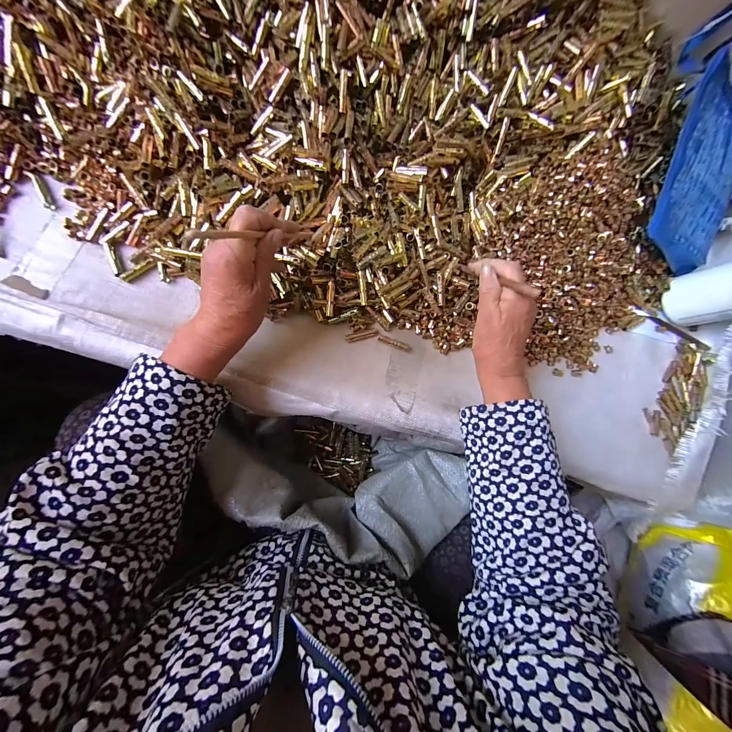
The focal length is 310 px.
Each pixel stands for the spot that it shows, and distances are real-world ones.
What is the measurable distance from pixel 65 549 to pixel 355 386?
0.886 feet

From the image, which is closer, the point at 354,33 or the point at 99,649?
the point at 99,649

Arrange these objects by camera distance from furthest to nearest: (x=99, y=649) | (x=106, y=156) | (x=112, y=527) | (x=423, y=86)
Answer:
(x=423, y=86)
(x=106, y=156)
(x=112, y=527)
(x=99, y=649)

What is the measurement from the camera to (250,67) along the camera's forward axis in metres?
0.363

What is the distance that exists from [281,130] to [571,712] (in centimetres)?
57.1

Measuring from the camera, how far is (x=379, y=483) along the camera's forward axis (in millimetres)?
401

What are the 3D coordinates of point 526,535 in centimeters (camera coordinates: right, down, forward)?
(14.6, 15.4, 28.0)

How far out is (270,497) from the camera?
1.167 feet

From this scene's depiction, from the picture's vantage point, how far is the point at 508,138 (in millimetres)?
393

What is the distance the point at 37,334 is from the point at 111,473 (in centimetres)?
19.1

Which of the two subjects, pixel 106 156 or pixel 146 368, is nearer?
pixel 146 368

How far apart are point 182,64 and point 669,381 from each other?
73.7 centimetres

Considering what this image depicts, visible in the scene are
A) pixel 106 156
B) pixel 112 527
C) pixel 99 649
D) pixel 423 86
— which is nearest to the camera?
pixel 99 649

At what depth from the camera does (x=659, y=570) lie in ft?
1.354

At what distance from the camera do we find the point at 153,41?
0.327 m

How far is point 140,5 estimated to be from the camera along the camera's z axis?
0.315 meters

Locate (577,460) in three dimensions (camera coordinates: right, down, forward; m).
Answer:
(0.280, 0.125, 0.409)

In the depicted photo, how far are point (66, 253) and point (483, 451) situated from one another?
0.500 m

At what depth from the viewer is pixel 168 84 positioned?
33.2 centimetres

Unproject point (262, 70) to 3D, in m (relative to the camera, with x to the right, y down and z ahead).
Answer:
(-0.121, -0.344, 0.359)

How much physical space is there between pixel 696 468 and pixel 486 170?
48.4cm

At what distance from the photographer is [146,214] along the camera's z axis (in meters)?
0.340

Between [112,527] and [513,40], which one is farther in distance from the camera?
[513,40]
